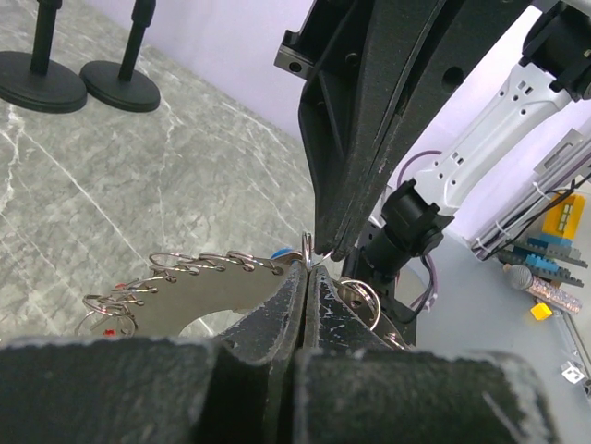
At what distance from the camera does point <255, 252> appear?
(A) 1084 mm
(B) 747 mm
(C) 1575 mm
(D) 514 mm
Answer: (D) 514 mm
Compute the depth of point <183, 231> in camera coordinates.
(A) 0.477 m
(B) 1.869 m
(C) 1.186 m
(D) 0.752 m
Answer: (A) 0.477 m
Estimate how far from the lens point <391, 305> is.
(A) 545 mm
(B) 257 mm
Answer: (A) 545 mm
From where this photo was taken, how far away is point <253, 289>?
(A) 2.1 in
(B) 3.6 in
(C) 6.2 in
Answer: (C) 6.2 in
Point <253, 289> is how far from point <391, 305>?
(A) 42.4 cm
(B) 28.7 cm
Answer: (A) 42.4 cm
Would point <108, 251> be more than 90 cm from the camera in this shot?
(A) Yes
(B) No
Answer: (B) No
